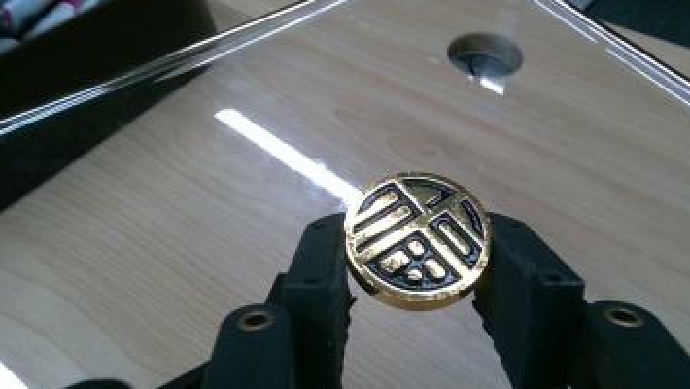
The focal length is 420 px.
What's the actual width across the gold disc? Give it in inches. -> 1.2
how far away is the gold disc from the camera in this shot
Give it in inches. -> 3.7
